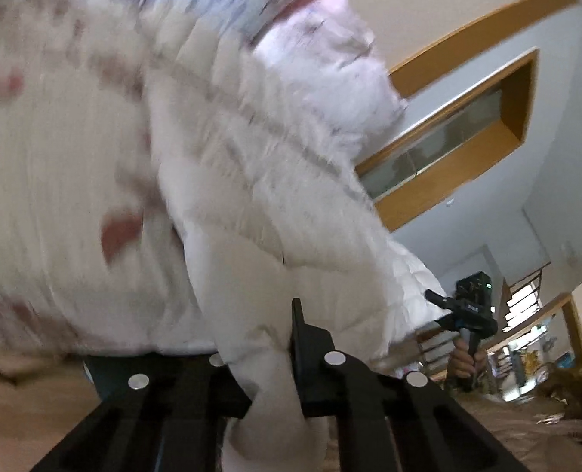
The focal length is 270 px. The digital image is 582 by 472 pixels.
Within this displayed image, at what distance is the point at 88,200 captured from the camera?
0.342 ft

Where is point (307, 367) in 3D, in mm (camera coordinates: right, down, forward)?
(6, 44, 80)

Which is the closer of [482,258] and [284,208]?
[284,208]

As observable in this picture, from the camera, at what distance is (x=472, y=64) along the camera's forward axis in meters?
0.750

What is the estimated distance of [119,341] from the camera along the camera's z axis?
8.9 centimetres

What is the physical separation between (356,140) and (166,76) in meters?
0.676

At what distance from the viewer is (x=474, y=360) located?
353mm

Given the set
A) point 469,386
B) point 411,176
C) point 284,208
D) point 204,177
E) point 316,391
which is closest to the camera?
point 316,391

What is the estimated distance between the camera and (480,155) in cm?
160.8

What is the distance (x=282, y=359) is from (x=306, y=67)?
0.620 m

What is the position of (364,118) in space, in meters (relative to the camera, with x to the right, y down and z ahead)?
(0.214, -0.337, 0.691)

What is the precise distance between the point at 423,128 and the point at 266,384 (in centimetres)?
124.7

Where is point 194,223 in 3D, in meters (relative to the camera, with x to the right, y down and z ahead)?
(-0.046, -0.006, 0.121)

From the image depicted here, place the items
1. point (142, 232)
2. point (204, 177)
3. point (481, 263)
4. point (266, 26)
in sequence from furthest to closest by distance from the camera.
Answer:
point (481, 263) > point (266, 26) > point (204, 177) > point (142, 232)

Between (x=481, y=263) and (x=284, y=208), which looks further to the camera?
(x=481, y=263)

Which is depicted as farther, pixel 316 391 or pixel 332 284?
pixel 332 284

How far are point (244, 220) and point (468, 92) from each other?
1.294m

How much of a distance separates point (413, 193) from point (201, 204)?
1.979 m

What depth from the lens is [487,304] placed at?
1.200 ft

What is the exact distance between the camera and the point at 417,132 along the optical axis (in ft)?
3.404

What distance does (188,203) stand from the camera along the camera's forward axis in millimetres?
127

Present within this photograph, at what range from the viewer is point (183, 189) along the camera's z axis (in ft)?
0.429

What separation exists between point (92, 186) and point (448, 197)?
209.3cm
